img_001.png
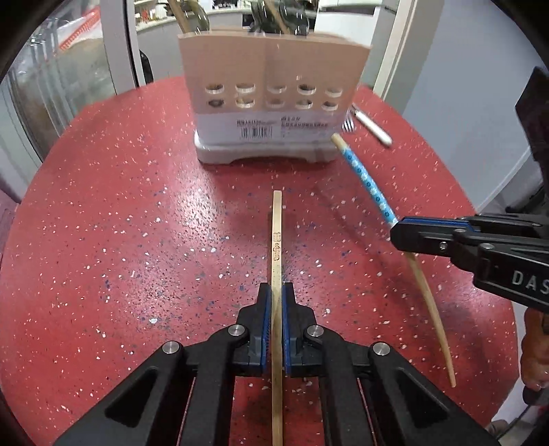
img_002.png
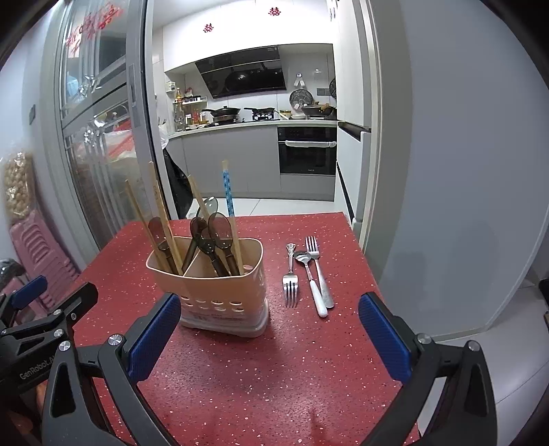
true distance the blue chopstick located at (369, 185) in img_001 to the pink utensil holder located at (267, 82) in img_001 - 11.2 cm
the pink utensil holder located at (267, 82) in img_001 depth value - 13.5 cm
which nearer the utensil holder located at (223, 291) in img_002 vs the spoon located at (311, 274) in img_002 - The utensil holder
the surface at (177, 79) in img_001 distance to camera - 36.7 cm
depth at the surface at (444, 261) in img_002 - 43.3 cm
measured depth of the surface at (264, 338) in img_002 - 29.9 cm
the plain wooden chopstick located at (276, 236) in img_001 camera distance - 15.3 cm
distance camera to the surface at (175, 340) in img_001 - 12.2 cm
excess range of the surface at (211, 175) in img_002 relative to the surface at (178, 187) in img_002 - 117.7 cm
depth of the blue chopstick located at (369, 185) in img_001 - 14.0 cm
